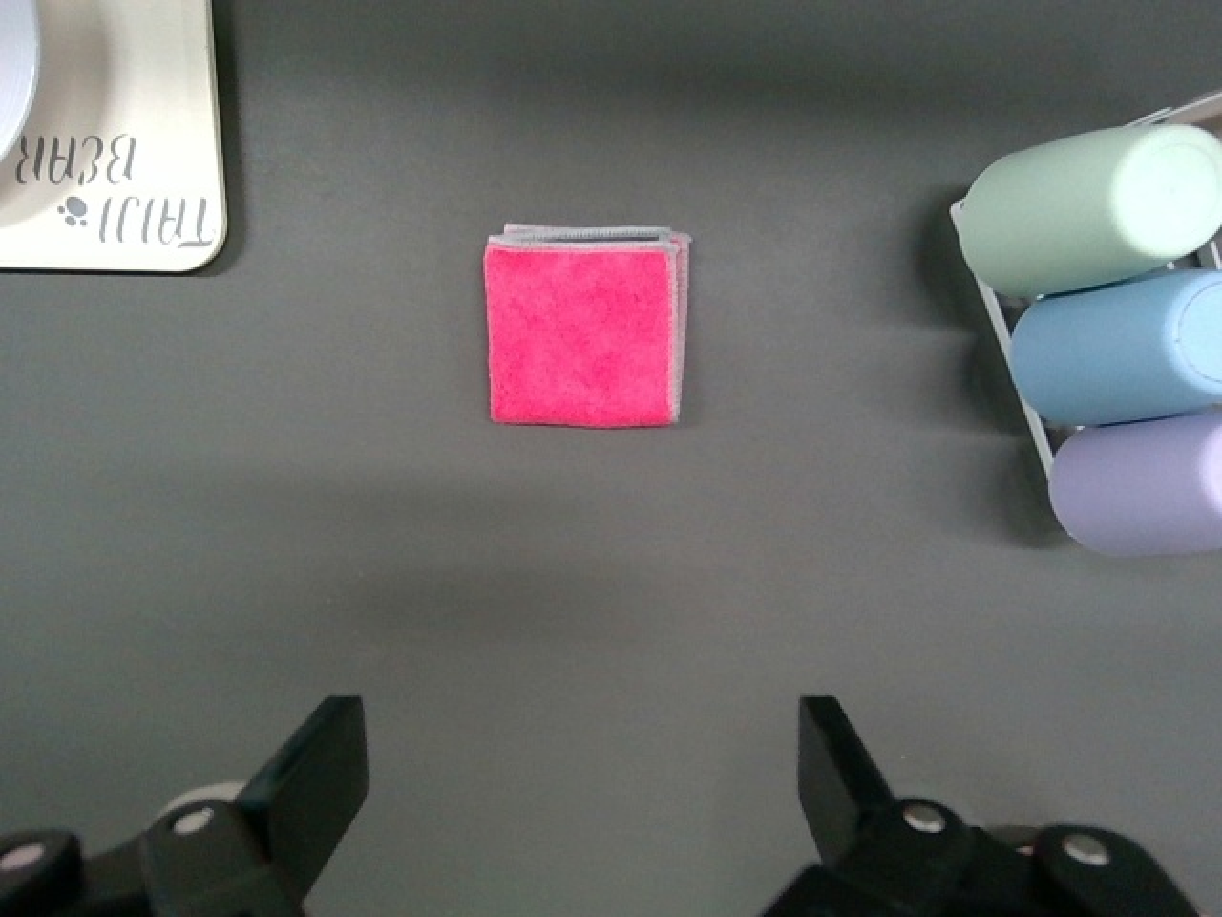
How much is the width of the pink cloth?
It's about 4.8 inches across.
Along the viewing direction, how far away is the pink cloth?
It's 18.0 inches away.
